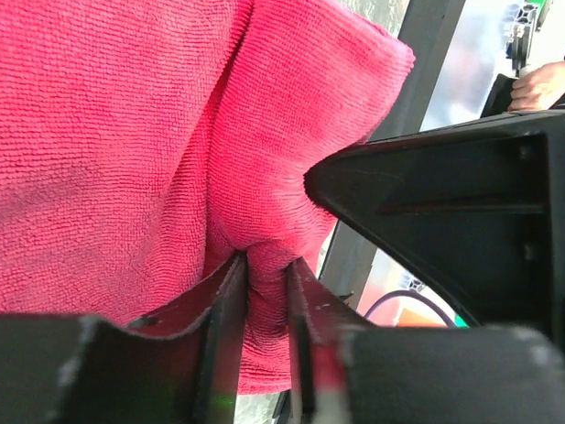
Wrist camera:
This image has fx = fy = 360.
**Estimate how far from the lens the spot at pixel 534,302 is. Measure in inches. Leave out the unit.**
4.3

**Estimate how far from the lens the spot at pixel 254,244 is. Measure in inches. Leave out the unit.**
5.2

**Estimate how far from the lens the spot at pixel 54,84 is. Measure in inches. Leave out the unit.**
3.2

